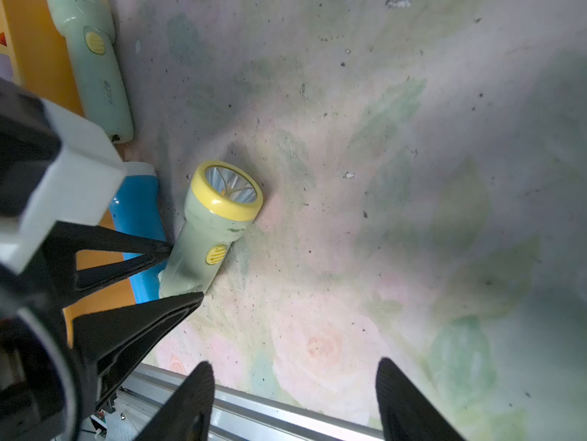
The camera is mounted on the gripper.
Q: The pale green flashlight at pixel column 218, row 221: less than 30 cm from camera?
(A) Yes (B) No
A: (A)
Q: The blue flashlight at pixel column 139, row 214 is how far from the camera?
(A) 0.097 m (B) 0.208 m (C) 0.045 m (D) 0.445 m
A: (B)
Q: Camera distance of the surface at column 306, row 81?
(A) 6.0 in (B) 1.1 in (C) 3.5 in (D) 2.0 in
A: (A)
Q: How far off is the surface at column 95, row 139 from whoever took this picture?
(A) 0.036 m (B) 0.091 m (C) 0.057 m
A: (B)
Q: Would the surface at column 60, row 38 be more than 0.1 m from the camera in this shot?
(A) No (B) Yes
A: (B)
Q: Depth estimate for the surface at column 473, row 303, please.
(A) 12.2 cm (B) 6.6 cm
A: (A)
